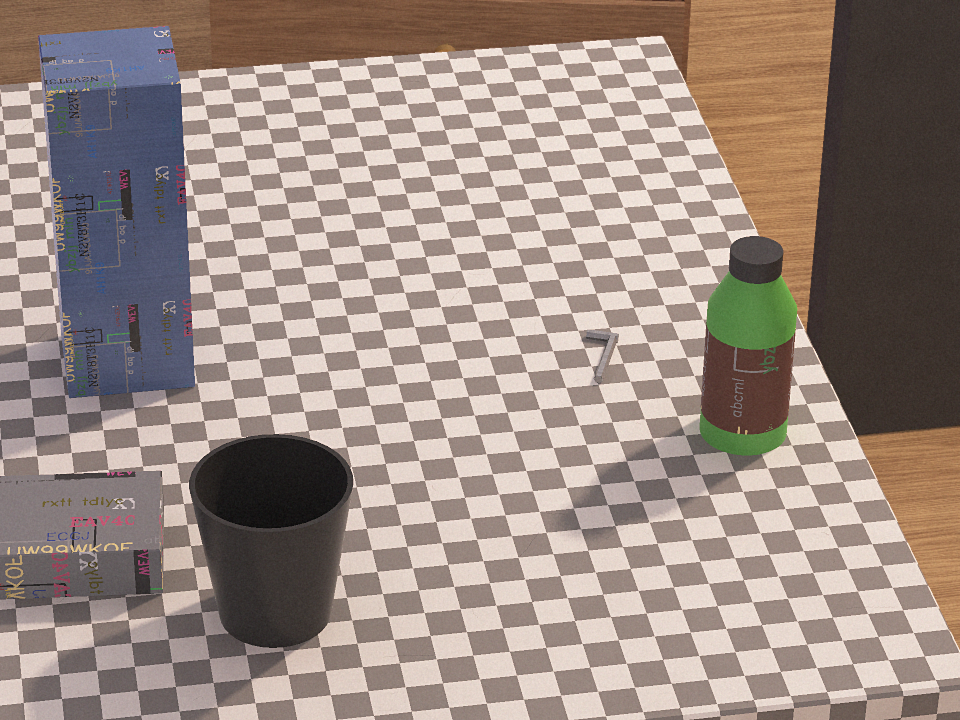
Q1. Estimate the camera's range to the cup near (272,565).
A1. about 1.56 m

Q2. Estimate the camera's range to the box near (118,209).
A2. about 1.73 m

Q3. Estimate the camera's range to the spot at pixel (333,555).
A3. about 1.59 m

Q4. Estimate the camera's range to the bottle near (749,352).
A4. about 1.72 m

Q5. Estimate the camera's range to the hex key near (607,351).
A5. about 1.83 m

Q6. Estimate the camera's range to the spot at pixel (921,505).
A6. about 3.26 m

